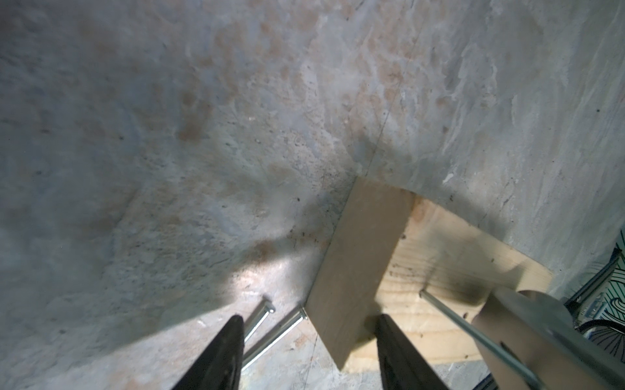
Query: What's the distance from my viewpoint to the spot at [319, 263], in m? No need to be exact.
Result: 0.12 m.
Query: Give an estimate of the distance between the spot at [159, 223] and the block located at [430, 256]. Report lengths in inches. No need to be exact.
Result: Roughly 5 in.
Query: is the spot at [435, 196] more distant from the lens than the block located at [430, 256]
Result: yes
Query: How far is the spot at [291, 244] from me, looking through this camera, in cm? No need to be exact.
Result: About 11 cm from the camera.
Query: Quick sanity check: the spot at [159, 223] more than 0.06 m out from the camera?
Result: yes
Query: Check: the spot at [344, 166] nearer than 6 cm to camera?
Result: no
